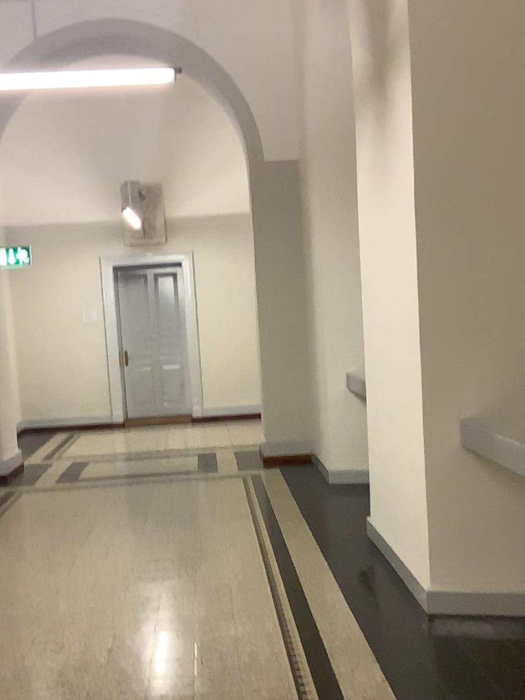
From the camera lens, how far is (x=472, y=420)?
178 inches

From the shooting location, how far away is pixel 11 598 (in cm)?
469

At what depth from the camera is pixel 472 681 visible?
143 inches

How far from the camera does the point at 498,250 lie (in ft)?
14.5

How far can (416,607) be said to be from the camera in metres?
4.45

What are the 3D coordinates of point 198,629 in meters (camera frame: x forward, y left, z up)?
(4.32, 0.30, -1.32)

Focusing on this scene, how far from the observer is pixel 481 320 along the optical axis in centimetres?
447

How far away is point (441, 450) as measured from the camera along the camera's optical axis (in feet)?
15.0

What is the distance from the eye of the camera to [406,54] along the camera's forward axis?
4.56 m

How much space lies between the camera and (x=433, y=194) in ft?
14.8
